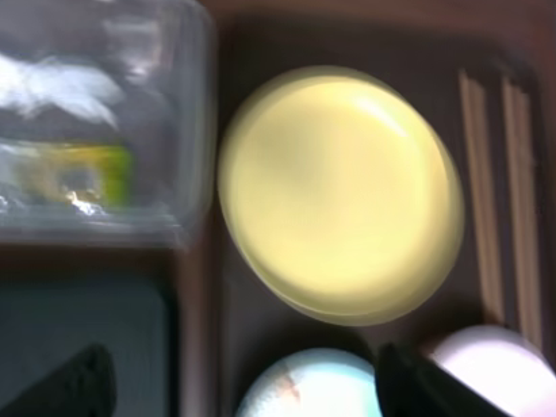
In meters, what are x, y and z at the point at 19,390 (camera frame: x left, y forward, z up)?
(0.174, 0.280, -0.123)

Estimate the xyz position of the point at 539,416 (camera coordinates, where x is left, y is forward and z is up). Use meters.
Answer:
(-0.190, 0.335, -0.152)

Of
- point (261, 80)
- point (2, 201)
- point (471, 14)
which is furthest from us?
point (471, 14)

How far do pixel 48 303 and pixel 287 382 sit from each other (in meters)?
0.18

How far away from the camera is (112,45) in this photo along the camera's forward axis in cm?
29.9

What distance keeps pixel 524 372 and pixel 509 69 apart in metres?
0.27

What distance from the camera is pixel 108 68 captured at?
1.013 ft

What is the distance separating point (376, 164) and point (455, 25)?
6.54 inches

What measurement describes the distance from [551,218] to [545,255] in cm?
3.4

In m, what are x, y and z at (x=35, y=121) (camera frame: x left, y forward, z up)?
(0.175, 0.302, 0.063)

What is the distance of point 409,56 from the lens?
0.40m

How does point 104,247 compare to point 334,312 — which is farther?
point 334,312

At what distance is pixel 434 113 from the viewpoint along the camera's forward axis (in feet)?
1.30

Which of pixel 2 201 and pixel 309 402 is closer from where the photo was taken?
pixel 2 201

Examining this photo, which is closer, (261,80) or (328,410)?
(328,410)

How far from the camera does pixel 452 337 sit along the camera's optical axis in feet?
1.20

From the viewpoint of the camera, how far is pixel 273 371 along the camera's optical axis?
324 mm

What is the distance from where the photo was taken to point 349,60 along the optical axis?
15.07 inches

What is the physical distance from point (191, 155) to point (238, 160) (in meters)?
0.04

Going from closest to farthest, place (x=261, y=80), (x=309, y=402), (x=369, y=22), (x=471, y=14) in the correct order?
(x=309, y=402), (x=261, y=80), (x=369, y=22), (x=471, y=14)

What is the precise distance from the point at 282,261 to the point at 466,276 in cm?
15.8

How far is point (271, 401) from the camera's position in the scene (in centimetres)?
31.5

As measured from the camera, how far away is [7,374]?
0.918 ft
